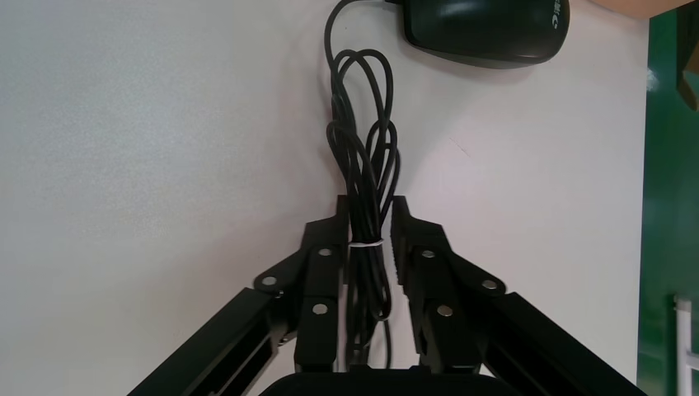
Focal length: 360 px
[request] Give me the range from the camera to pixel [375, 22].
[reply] 8.8 in
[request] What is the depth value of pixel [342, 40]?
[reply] 8.5 in
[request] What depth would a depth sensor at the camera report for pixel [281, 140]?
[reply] 7.9 in
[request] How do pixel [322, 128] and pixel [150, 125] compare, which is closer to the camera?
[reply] Pixel [150, 125]
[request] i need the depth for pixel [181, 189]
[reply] 7.2 in
